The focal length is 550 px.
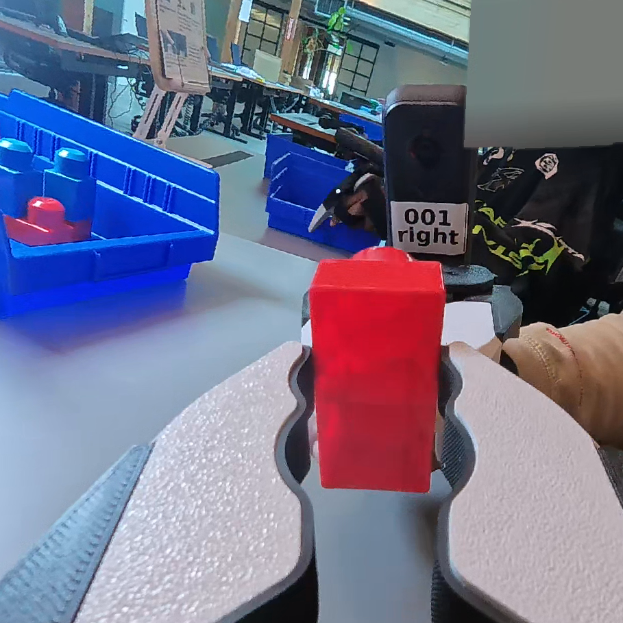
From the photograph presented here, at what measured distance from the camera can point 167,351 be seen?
416 millimetres

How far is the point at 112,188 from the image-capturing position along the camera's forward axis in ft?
1.888

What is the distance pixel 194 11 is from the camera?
1.295m

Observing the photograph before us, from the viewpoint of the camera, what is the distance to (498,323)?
0.212m

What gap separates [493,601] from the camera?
6.2 cm

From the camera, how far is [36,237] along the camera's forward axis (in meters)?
0.514

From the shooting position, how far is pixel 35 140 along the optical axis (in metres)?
0.611

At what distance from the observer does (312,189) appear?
114.4 centimetres

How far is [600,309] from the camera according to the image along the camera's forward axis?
1158mm
